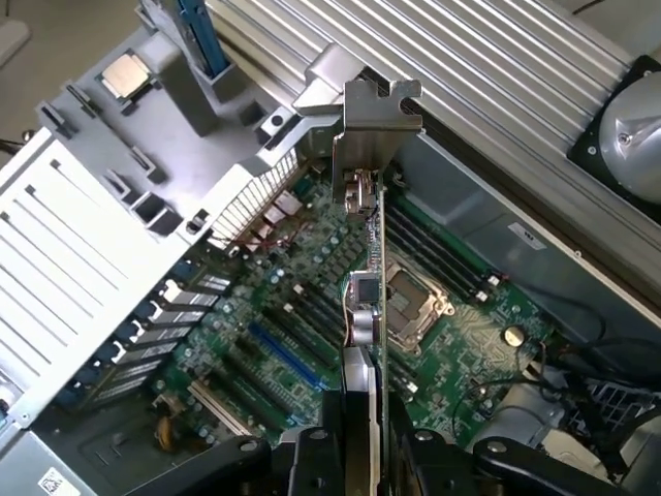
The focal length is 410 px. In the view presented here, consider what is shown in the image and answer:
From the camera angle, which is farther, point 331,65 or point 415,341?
point 415,341

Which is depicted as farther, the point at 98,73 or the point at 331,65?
the point at 98,73

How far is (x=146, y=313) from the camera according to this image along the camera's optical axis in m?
0.303

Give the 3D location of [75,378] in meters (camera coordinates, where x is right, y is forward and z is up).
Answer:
(-0.183, 0.289, -0.091)

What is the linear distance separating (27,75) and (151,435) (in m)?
1.622

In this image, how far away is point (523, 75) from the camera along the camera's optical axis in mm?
486

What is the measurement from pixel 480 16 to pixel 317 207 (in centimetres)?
32.1

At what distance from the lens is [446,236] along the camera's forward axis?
0.430 meters

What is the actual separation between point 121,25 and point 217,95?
1.354 m

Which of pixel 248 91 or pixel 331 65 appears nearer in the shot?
pixel 331 65

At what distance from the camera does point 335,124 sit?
31.1cm

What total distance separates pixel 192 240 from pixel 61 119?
11.49 inches

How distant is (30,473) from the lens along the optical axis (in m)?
0.259

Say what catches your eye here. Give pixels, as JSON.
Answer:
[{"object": "gpu", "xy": [367, 300]}]

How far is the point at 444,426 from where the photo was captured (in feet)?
1.322

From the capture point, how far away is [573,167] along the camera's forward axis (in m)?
0.469

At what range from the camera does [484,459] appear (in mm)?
90

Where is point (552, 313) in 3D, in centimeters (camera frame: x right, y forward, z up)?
(22.5, 40.9, -6.2)
